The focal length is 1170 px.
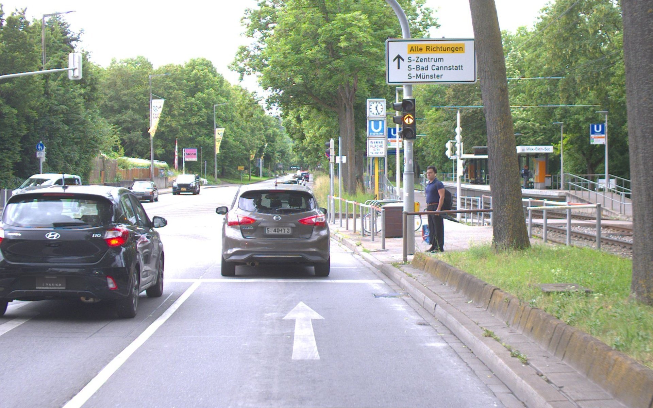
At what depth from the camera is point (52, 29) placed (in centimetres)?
7108

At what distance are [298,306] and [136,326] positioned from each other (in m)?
2.73

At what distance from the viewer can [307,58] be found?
4908 cm

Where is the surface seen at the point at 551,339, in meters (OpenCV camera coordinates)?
(1.87, 1.14, 9.58)

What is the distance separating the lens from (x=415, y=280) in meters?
17.0

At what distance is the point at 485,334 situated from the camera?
10.9m

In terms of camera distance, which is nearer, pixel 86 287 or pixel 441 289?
pixel 86 287

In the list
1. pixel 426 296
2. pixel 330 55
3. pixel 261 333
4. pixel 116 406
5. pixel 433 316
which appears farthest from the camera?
pixel 330 55

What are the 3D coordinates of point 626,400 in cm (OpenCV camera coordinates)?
(187, 123, 721)

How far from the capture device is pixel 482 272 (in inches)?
593

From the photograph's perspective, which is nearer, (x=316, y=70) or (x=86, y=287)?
(x=86, y=287)

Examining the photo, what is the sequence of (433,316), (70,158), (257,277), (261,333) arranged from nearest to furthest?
(261,333)
(433,316)
(257,277)
(70,158)

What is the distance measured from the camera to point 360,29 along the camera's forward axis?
156 ft

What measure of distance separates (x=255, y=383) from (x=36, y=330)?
13.6 feet

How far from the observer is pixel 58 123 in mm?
64982

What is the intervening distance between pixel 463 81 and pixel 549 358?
1436 centimetres

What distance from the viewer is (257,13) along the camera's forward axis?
194 ft

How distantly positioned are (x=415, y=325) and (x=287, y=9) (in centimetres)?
4584

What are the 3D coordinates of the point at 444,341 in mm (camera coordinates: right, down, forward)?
(1159, 1361, 11275)

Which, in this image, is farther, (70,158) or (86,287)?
(70,158)

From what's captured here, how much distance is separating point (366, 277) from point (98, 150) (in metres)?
62.3

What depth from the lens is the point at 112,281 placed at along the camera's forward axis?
483 inches

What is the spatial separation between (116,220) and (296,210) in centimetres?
553
